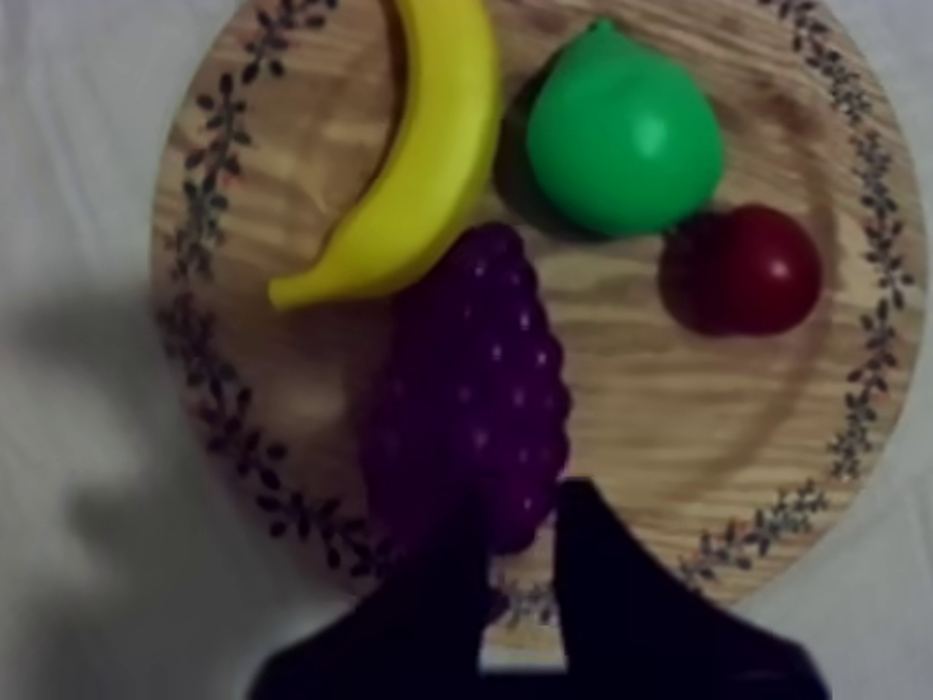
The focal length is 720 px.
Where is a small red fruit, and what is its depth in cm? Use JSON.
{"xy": [755, 270], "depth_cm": 24.2}
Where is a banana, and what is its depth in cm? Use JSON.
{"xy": [410, 159], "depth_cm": 23.5}
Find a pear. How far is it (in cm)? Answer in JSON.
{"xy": [624, 134], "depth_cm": 21.9}
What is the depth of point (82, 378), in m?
0.253
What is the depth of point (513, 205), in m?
0.273
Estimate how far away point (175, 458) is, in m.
0.259
